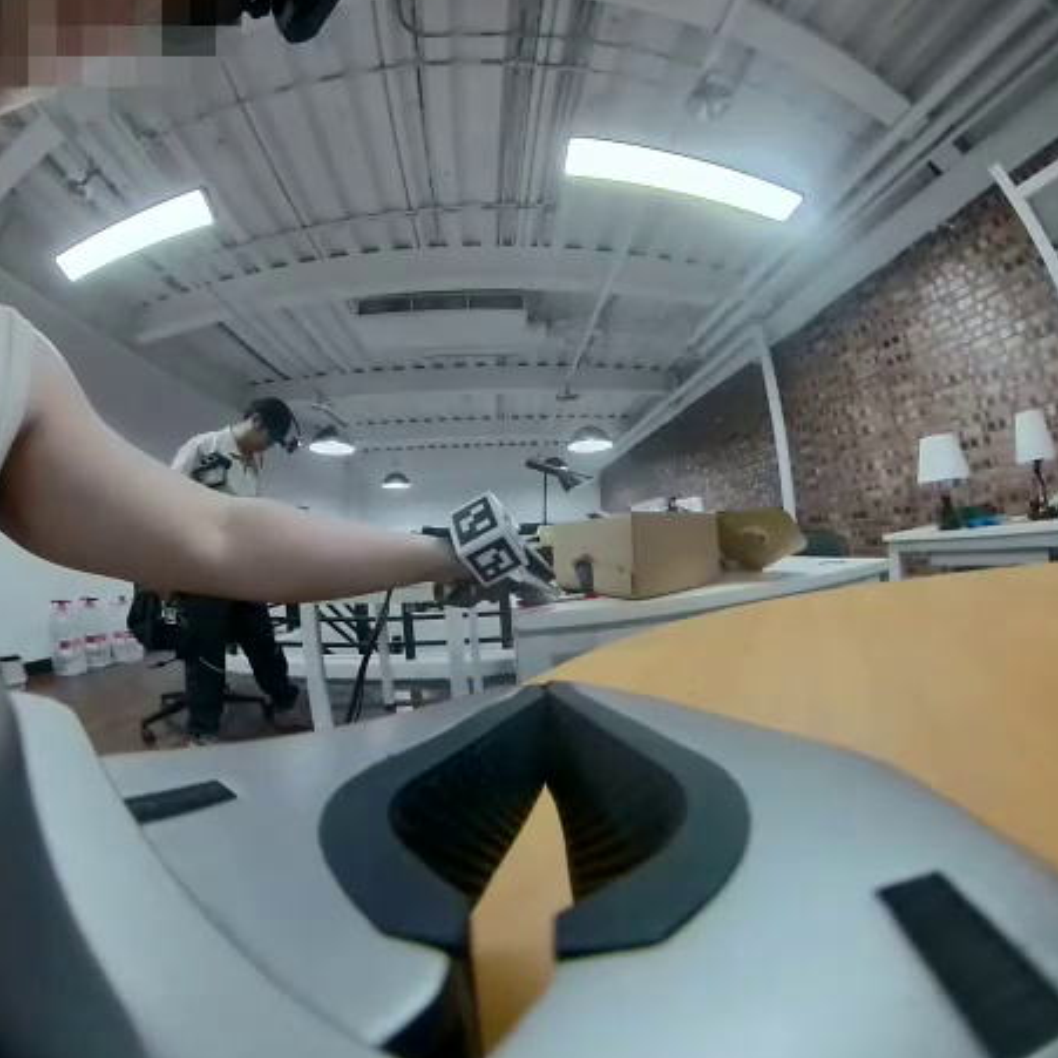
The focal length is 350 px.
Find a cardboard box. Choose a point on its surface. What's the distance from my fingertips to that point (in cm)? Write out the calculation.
Where the fingertips would meet: at (535, 667), depth ≈ 10.7 cm
Cardboard box: at (641, 554), depth ≈ 52.8 cm
Forward = object depth - fingertip depth = 52.8 - 10.7 = 42.1 cm
Right of the fingertips ≈ 13.5 cm
Down from the fingertips ≈ 3.0 cm
Distance = sqrt(forward^2 + right^2 + down^2) = sqrt(42.1^2 + 13.5^2 + 3.0^2) = 44.3 cm
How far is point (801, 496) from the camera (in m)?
2.441
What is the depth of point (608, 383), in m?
3.926
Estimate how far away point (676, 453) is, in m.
4.231
